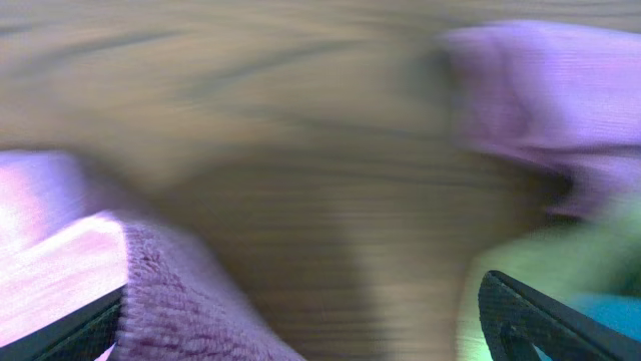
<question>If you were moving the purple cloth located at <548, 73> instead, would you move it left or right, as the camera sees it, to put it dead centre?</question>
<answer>Left.</answer>
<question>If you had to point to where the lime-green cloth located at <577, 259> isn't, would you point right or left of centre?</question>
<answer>Left.</answer>
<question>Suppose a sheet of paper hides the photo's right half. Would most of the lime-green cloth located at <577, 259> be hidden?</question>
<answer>Yes.</answer>
